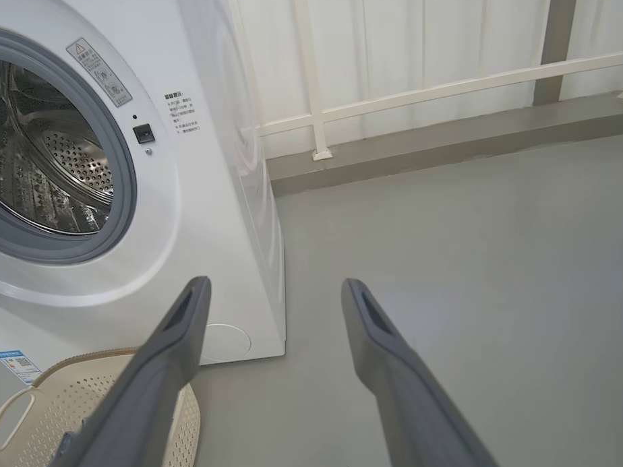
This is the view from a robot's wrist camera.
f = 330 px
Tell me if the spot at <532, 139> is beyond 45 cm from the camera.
yes
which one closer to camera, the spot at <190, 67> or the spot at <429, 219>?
the spot at <190, 67>
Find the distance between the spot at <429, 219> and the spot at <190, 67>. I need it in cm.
72.5 cm
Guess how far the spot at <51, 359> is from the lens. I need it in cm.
57.3 cm
